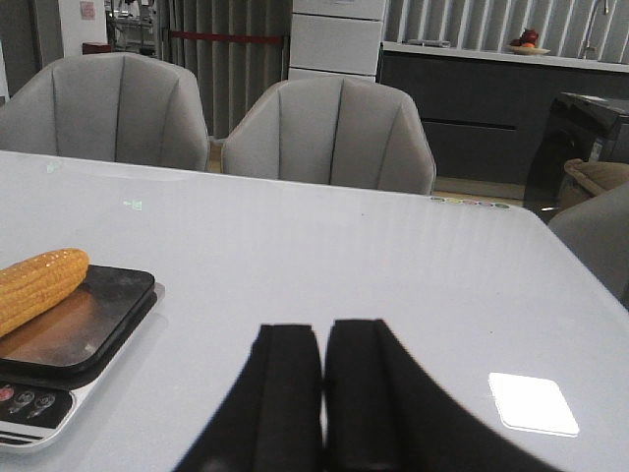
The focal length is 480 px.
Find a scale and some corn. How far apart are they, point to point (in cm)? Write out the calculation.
Scale: pixel (57, 356), depth ≈ 34.3 cm
Corn: pixel (40, 280), depth ≈ 37.4 cm
Offset across the image ≈ 5.7 cm
Depth offset = 37.4 - 34.3 = 3.1 cm
Straight-line distance = sqrt(offset across the image^2 + depth offset^2) = sqrt(5.7^2 + 3.1^2) = 6.5 cm
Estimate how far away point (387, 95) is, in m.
1.127
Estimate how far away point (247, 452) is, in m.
0.075
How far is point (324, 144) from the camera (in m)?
1.163
